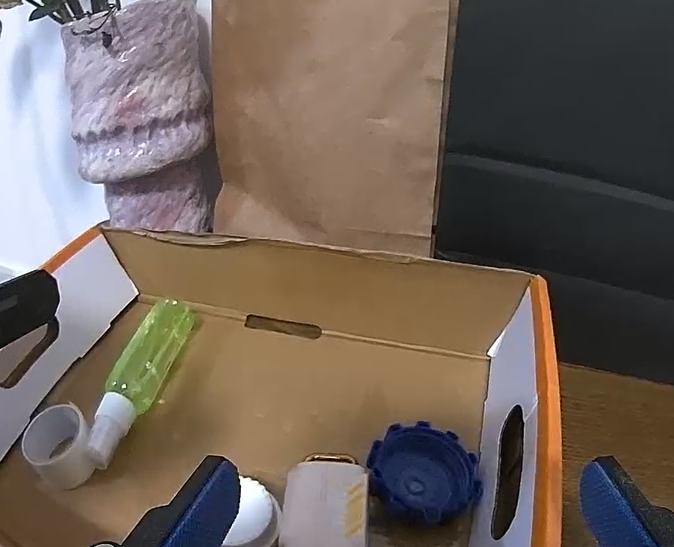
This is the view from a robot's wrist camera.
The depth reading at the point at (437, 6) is 25.0 centimeters.
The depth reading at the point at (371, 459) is 19.4 centimeters.
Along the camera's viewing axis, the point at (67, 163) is 53.3 centimeters out.
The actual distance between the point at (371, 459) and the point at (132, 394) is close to 13.9 centimeters.
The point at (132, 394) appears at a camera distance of 23.2 centimeters.
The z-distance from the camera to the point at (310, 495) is 15.8 centimeters.
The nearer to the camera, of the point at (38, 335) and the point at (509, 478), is the point at (509, 478).
